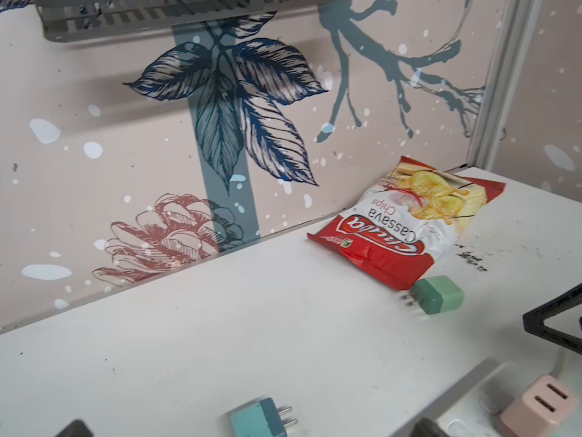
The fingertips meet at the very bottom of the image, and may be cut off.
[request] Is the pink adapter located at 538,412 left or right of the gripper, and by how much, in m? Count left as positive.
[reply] -0.217
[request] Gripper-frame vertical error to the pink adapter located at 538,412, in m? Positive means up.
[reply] -0.120
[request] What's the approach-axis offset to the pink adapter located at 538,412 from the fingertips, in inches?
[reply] 3.9
